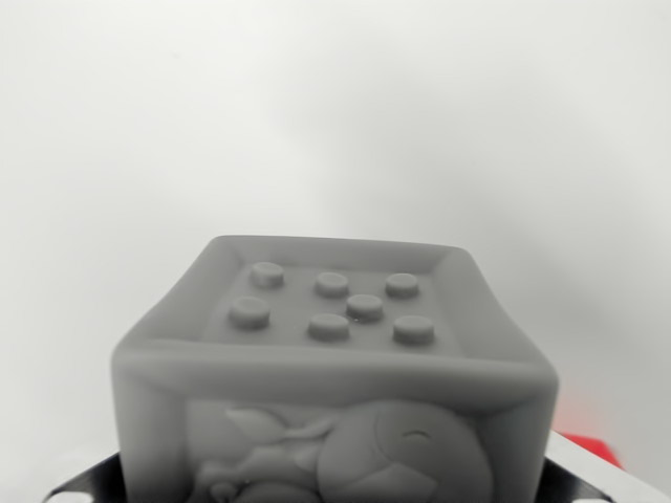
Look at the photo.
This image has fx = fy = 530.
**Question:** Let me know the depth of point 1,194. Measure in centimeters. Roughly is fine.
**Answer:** About 24 cm.

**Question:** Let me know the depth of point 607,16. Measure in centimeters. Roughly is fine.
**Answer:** About 22 cm.

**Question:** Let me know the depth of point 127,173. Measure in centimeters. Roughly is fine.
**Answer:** About 24 cm.

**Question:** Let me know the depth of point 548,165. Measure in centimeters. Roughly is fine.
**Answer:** About 24 cm.

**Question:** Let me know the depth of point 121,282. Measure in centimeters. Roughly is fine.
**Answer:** About 25 cm.

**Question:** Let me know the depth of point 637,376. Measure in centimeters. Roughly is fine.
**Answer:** About 27 cm.

